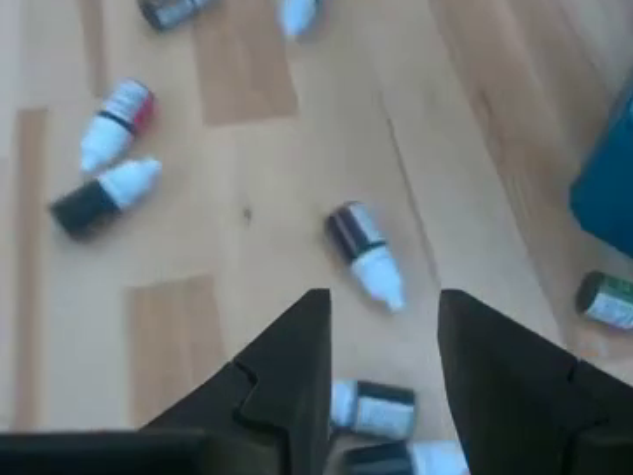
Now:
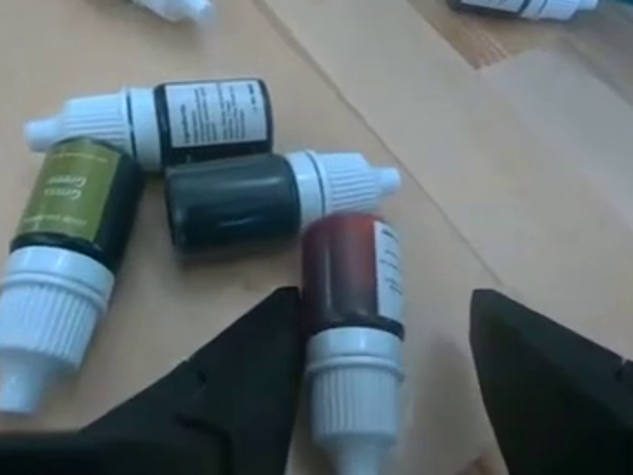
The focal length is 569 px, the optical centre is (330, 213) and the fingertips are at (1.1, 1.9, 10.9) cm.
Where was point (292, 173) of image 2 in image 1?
[415, 461]
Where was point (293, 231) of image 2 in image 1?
out of view
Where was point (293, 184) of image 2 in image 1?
[415, 466]
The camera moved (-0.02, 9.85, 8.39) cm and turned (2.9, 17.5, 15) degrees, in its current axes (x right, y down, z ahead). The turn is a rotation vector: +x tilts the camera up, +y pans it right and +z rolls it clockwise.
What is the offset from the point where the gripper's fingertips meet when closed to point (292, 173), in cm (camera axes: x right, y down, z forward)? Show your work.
In image 1: (415, 461)
Lens distortion: small
With the camera's turn undone = (415, 461) rotated by (-2.9, -17.5, -15) degrees = (308, 483)
Shift in y = 483 - 173 = 310 px
Pixels from centre = 483 - 213 = 270 px
Depth = (focal length * move down - pixels from centre * move ahead) / shift = (569 * 9.85 - 270 * 8.39) / 310 = (5604.65 - 2265.3) / 310 = 3339.35 / 310 = 10.8 cm
Right of the camera = (x - centre x) * depth / focal length = (292 - 330) * 10.8 / 569 = -0.7 cm
Down from the camera = (y - centre y) * depth / focal length = (173 - 213) * 10.8 / 569 = -0.8 cm
Offset = (right, down, depth) - fingertips = (-0.7, -0.8, 10.8) - (1.1, 1.9, 10.9) = (-1.8, -2.7, -0.1) cm
Would the fingertips close on that exact spot? no
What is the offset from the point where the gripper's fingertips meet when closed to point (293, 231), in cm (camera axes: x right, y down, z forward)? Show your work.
In image 1: out of view, so can't triangulate
Depth by eye ≈ 10.8 cm
Right of the camera = (x - centre x) * depth / focal length = (293 - 330) * 10.8 / 569 = -0.7 cm
Down from the camera = (y - centre y) * depth / focal length = (231 - 213) * 10.8 / 569 = 0.3 cm
Offset = (right, down, depth) - fingertips = (-0.7, 0.3, 10.8) - (1.1, 1.9, 10.9) = (-1.8, -1.6, -0.1) cm
Would the fingertips close on that exact spot? maybe
